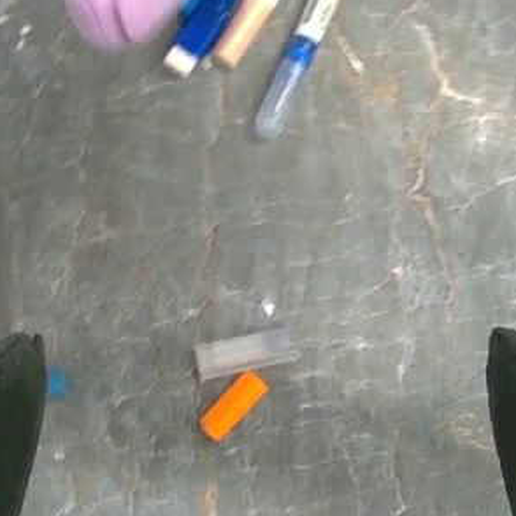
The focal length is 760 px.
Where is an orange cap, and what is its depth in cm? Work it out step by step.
Location: (232, 404)
Endpoints: (206, 436), (259, 375)
Apparent span = √((259 - 206)² + (436 - 375)²) = 81 px
Actual span ≈ 3.3 cm
Distance = focal length × actual span / apparent span = 760 × 3.3 / 81 = 31.0 cm
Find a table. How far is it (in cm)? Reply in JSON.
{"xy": [430, 183], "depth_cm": 33.2}
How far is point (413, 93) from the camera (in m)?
0.330
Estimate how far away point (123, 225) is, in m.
0.316
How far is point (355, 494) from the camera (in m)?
0.333
